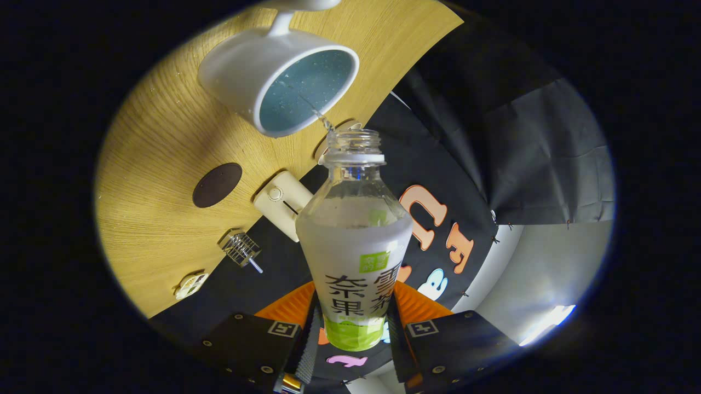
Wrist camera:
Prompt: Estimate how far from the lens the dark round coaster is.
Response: 203 millimeters

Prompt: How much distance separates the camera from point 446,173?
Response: 954 millimeters

